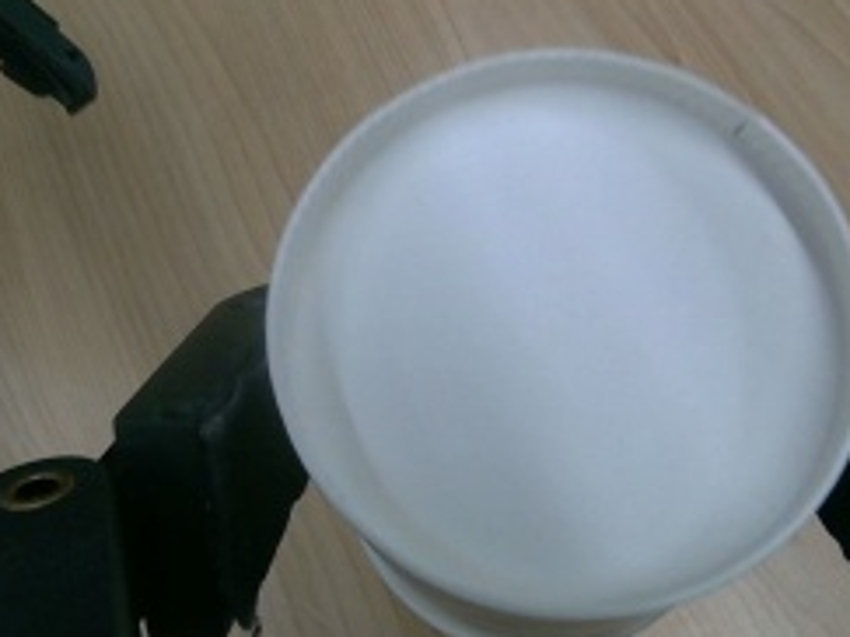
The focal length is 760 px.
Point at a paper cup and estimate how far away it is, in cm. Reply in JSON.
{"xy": [571, 320], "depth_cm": 7.5}
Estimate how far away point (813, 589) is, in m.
0.23
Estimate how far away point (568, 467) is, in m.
0.07
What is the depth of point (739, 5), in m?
0.30
